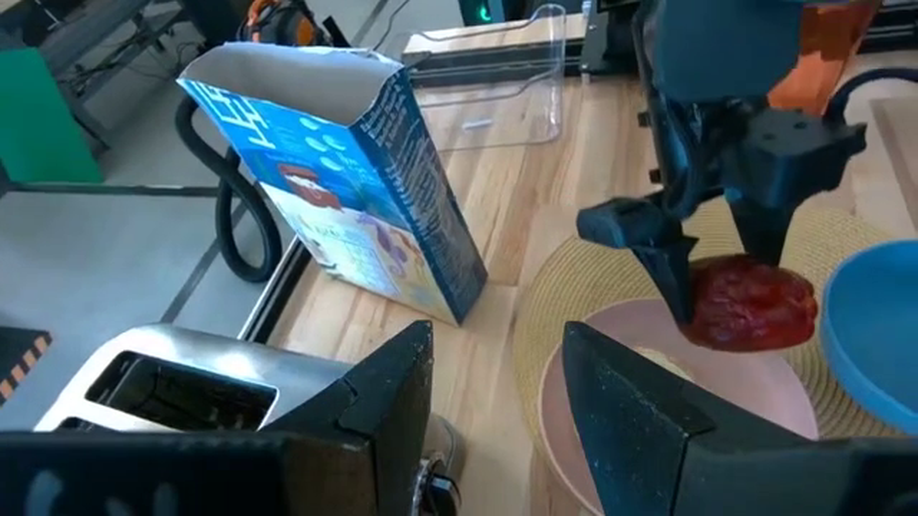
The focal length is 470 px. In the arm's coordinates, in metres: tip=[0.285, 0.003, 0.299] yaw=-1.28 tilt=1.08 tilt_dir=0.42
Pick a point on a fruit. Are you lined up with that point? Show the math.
Fruit: at (746, 304)
Going straight down, the gripper lands: below the image
Gap right in the image ≈ 0.137 m
Gap up in the image ≈ 0.127 m
Image right, in the arm's axes = (cos(yaw), sin(yaw)) = (cos(-1.28), sin(-1.28)) = (0.287, -0.958)
Image up, in the arm's axes = (-sin(yaw), cos(yaw)) = (0.958, 0.287)
Move = gap right × image right + gap up × image up = 0.137 × (0.287, -0.958) + 0.127 × (0.958, 0.287) = (0.161, -0.095) m
New position = tip + move = (0.285, 0.003) + (0.161, -0.095) = (0.446, -0.092) m
Distance to move = √(0.161² + (-0.095)²) = 0.187 m
Lined up (within 0.02 m)? 0.187 ≥ 0.02, so no
